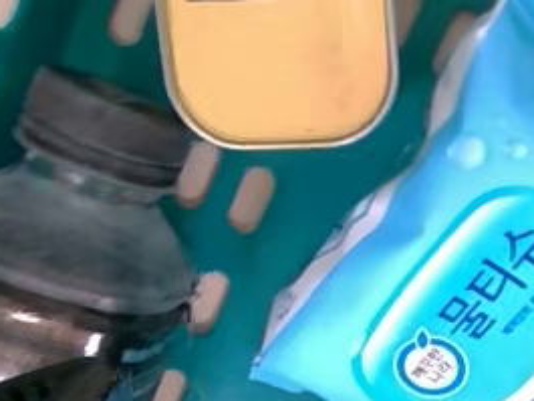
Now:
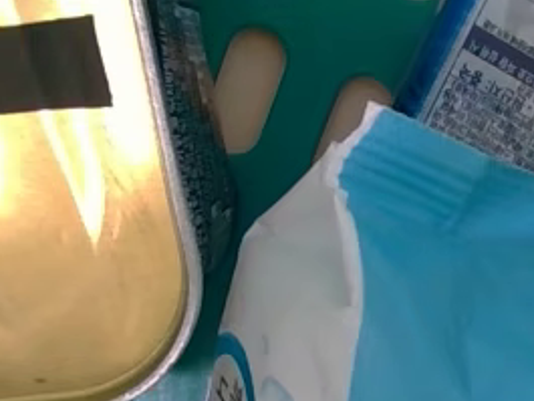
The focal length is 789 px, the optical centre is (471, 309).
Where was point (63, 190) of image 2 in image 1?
[335, 33]
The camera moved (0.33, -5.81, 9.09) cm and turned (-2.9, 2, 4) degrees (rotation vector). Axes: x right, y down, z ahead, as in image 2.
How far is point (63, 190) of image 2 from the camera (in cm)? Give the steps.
Match in image 1: (335, 33)
Lens distortion: small
Without the rotation = (335, 33) rotated by (2.9, -2, -4) degrees = (283, -3)
Shift in x = 283 − 63 = 220 px
Pixels from centre = 283 − 471 = -188 px
Depth = (focal length × move right − pixels from centre × move ahead) / shift = (789 × 0.33 − (-188) × 9.09) / 220 = (260.37 − (-1708.92)) / 220 = 1969.29 / 220 = 9.0 cm
